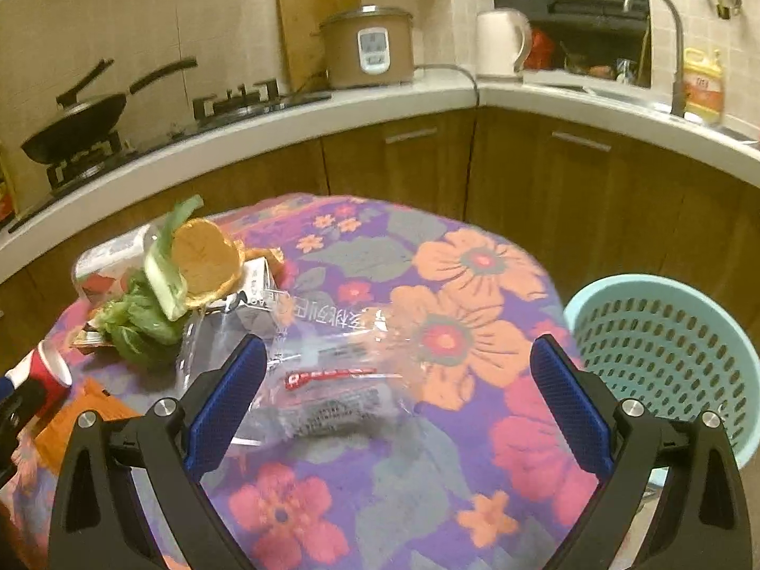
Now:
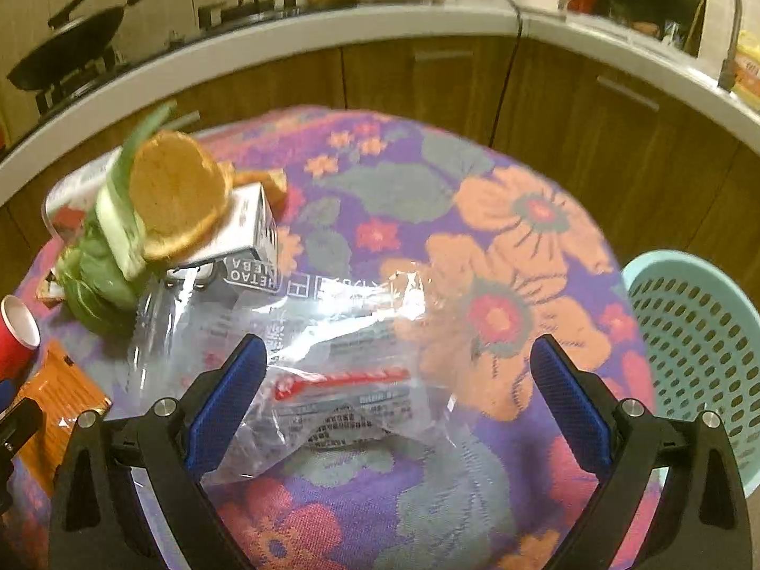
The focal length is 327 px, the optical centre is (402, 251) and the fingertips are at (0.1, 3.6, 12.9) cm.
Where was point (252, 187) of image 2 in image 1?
[258, 260]
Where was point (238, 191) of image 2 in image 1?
[248, 263]
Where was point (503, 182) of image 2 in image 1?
[453, 242]
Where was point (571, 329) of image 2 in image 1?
[507, 342]
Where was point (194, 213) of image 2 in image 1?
[217, 278]
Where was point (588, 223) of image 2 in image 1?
[527, 264]
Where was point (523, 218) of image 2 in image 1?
[468, 267]
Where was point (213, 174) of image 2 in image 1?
[232, 249]
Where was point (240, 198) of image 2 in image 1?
[250, 268]
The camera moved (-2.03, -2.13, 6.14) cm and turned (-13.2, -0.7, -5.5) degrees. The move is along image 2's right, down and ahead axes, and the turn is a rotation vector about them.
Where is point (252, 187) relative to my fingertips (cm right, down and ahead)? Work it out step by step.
Same point in image 1: (258, 260)
Lens distortion: too large to triangulate
Depth by eye ~ 17.3 cm
Right of the camera ~ -8.7 cm
Down from the camera ~ -3.7 cm
From the fingertips = (right, down, depth) - fingertips = (-8.7, -3.7, 17.3) - (0.1, 3.6, 12.9) = (-8.8, -7.3, 4.4) cm
If I closed now, would that point be between the fingertips? no
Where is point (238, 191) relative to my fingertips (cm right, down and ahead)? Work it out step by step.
Same point in image 1: (248, 263)
Lens distortion: too large to triangulate
Depth by eye ~ 17.2 cm
Right of the camera ~ -9.6 cm
Down from the camera ~ -3.5 cm
From the fingertips = (right, down, depth) - fingertips = (-9.6, -3.5, 17.2) - (0.1, 3.6, 12.9) = (-9.7, -7.1, 4.3) cm
If I closed now, would that point be between the fingertips? no
